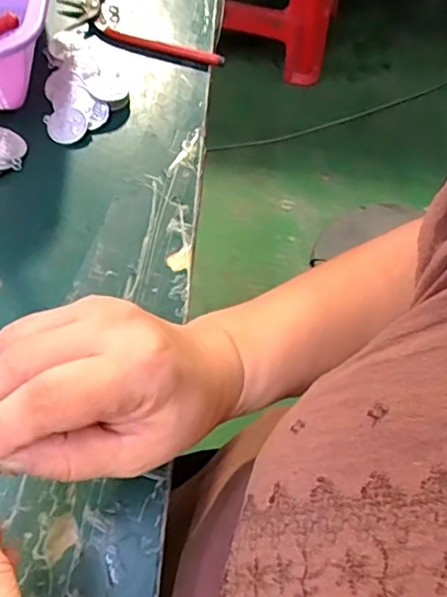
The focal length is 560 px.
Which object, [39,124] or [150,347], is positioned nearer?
[150,347]

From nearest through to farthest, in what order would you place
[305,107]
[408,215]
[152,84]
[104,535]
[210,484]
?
[104,535]
[210,484]
[152,84]
[408,215]
[305,107]

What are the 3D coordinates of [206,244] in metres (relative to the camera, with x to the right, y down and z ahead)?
(-0.037, -0.117, 1.209)

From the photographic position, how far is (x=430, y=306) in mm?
224

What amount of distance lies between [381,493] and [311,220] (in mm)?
1171

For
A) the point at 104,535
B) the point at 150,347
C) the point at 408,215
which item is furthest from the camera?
the point at 408,215

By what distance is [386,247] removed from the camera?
0.34m

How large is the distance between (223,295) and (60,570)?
95.9cm

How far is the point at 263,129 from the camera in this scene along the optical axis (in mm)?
1667

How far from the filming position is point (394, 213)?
4.286 feet

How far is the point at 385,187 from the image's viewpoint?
1420mm

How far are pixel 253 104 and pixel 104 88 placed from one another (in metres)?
1.28

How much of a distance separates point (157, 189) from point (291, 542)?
25.0cm

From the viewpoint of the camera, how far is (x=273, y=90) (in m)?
1.59

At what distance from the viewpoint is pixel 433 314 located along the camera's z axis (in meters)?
0.22

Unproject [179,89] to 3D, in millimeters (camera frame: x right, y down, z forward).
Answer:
(-34, -162, 426)

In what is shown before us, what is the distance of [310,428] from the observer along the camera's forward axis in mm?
214

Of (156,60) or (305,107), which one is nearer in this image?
(156,60)

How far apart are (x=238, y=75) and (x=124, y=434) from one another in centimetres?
148.5

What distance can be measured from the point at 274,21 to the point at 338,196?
484 millimetres

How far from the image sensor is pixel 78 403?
0.19m

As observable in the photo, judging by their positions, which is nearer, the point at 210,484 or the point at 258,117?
the point at 210,484

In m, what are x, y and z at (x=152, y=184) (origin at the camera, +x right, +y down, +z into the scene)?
(-0.049, -0.078, 0.379)
